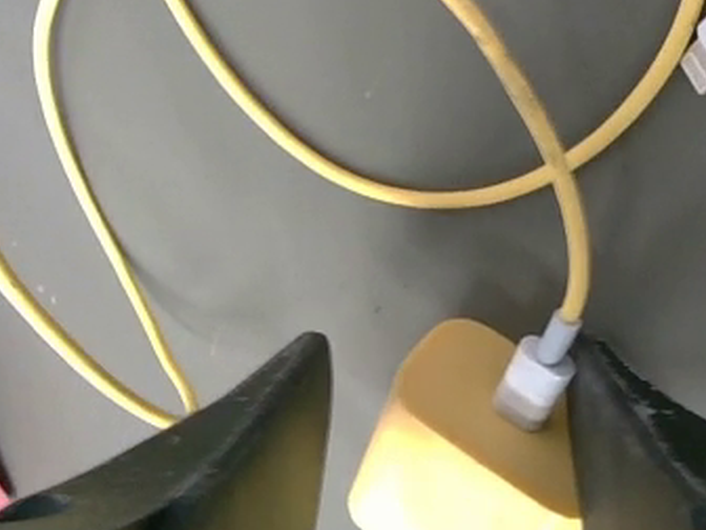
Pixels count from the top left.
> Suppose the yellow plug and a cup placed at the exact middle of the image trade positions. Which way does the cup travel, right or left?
right
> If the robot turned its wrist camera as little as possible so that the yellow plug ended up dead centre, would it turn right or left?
right
